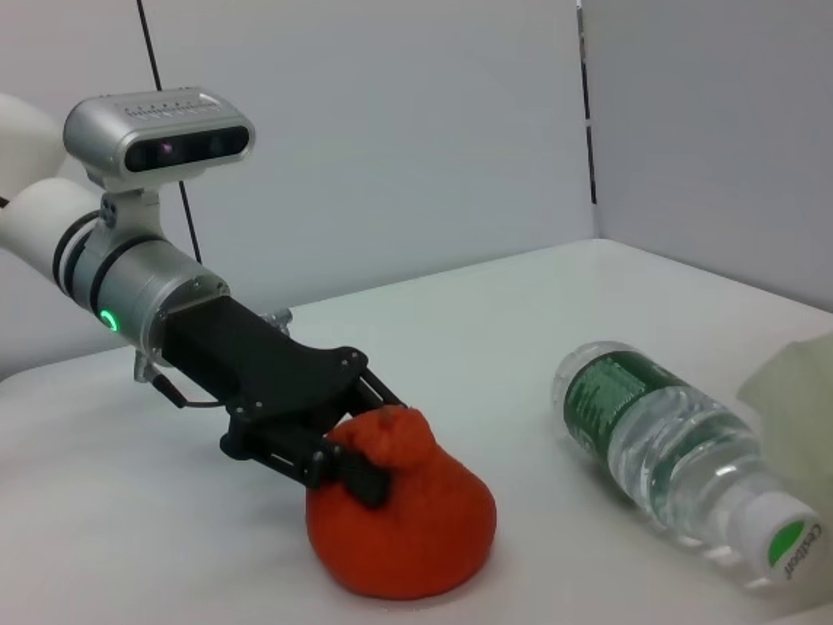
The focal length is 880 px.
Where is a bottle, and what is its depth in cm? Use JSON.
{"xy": [685, 458], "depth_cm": 38.2}
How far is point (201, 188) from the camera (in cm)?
81.8
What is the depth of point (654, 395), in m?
0.413
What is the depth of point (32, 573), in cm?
46.7
